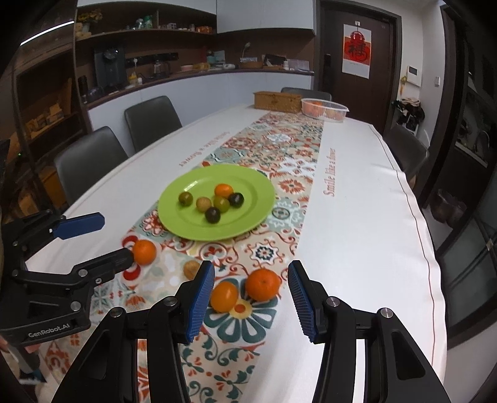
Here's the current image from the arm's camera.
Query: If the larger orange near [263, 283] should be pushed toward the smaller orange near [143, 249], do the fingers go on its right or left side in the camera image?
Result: Right
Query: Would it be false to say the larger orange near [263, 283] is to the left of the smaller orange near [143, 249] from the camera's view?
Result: Yes
